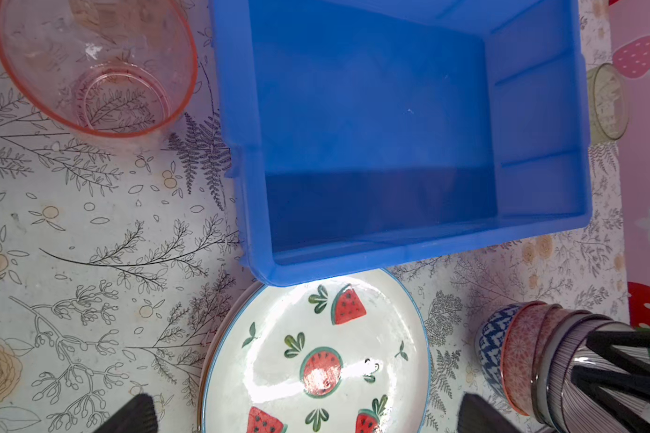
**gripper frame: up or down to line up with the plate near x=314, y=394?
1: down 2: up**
1

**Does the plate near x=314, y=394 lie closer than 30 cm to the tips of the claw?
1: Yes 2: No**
1

